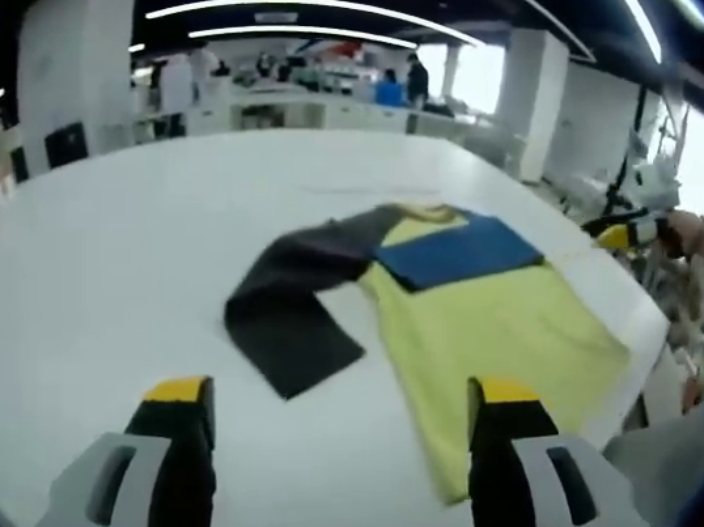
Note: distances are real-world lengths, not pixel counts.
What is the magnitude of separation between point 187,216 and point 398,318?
14.26 inches

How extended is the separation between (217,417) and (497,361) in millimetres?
265

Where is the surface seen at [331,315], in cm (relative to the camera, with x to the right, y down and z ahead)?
(-2.0, 5.2, 27.5)

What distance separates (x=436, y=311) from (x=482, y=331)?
0.06 metres

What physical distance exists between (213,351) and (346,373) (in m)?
0.12

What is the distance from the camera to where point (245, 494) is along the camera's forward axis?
12.9cm

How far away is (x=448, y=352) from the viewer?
25.2cm

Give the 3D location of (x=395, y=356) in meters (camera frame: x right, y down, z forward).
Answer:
(0.041, 0.085, 0.243)

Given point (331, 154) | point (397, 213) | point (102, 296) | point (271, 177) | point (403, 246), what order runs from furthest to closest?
point (331, 154) > point (271, 177) > point (397, 213) > point (403, 246) > point (102, 296)

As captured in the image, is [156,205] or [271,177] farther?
[271,177]

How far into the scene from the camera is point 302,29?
4.30 meters

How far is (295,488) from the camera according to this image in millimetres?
141

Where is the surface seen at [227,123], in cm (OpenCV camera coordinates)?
(-98.5, -112.4, 185.6)

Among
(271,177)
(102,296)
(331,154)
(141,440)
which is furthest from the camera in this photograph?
(331,154)

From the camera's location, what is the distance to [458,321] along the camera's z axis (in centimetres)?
28.6

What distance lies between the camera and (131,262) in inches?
11.50

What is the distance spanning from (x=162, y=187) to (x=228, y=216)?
0.775ft

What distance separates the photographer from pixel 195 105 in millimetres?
1686

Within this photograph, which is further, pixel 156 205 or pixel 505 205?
pixel 505 205

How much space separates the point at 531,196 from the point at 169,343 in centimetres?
93.9

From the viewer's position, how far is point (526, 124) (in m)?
3.22

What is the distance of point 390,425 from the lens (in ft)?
0.62

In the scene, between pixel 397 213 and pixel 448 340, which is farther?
pixel 397 213
